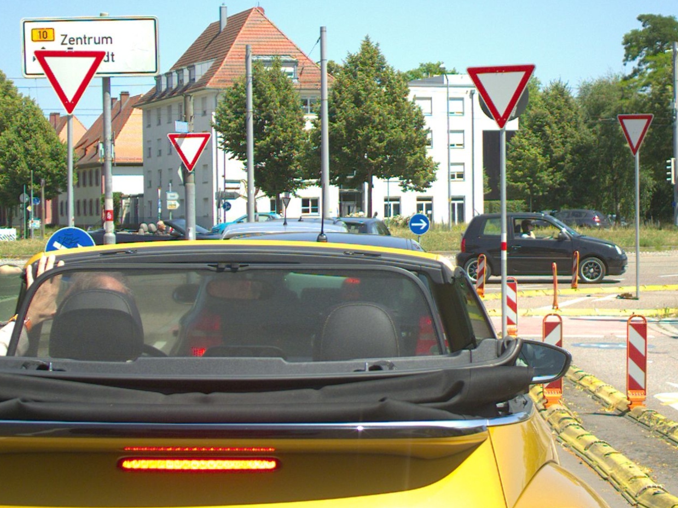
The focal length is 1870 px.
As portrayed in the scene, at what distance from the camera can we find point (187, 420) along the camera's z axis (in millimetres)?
3711

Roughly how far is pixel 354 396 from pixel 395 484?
1.18ft

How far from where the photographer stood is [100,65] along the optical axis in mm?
21335

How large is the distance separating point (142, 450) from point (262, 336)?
1126mm

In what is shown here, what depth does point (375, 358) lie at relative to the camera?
4635 mm

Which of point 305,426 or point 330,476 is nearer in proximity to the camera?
point 330,476

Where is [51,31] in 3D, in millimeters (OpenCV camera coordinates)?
(-3898, -2993, 25363)

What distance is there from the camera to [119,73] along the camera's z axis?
1002 inches

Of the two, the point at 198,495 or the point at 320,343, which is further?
the point at 320,343

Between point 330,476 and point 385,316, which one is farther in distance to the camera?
point 385,316

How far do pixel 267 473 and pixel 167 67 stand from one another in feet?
73.6

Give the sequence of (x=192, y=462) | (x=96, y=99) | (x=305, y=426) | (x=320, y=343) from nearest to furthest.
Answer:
1. (x=192, y=462)
2. (x=305, y=426)
3. (x=320, y=343)
4. (x=96, y=99)

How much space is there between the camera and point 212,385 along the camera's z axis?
12.9 ft

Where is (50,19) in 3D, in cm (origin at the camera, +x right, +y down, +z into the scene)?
(-393, -316, 2545)

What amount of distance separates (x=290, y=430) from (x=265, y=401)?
0.11m

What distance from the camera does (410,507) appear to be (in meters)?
3.48

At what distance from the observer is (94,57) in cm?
2125

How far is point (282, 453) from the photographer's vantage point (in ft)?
11.8

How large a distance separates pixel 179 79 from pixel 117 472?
22.3 metres

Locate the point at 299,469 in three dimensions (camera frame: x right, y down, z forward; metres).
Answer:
(-0.07, 0.39, 3.39)

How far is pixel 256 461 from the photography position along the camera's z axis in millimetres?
3278

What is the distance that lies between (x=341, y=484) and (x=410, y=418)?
283 mm

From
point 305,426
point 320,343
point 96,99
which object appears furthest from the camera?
point 96,99
